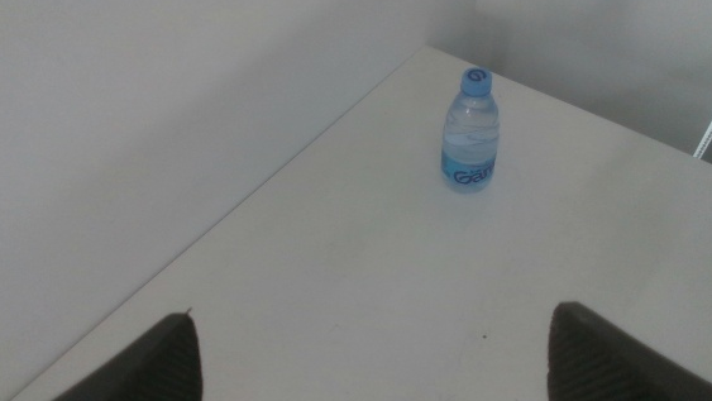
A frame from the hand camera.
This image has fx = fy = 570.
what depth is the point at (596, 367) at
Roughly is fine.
The point at (596, 367) appears at a camera distance of 10 cm.
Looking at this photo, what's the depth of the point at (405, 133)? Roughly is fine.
From the lens, the point at (405, 133) is about 79 cm away.
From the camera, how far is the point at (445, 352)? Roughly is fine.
The point at (445, 352) appears at a camera distance of 59 cm.
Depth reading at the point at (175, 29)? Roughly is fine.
The scene depth at the point at (175, 29) is 53 cm.
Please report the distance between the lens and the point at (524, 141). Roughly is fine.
In camera coordinates, the point at (524, 141) has a depth of 75 cm.
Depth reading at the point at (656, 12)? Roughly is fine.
From where the picture was taken, the point at (656, 12) is about 77 cm away.
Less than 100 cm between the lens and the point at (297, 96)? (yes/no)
yes
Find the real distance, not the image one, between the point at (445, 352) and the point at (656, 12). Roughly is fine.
The point at (445, 352) and the point at (656, 12) are 54 cm apart.
